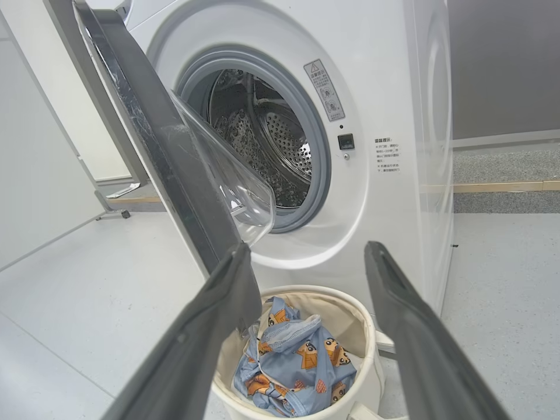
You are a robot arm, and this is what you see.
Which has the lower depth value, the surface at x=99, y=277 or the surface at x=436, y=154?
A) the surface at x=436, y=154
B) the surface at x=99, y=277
A) the surface at x=436, y=154

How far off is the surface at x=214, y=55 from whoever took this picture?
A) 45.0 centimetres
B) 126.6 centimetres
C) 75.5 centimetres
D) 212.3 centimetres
A) 45.0 centimetres

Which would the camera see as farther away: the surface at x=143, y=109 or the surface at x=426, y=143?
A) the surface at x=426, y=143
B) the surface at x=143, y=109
A) the surface at x=426, y=143

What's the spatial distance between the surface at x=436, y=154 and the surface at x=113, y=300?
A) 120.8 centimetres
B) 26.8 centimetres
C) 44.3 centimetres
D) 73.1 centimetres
A) 120.8 centimetres

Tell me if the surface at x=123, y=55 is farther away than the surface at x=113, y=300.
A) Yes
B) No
B) No

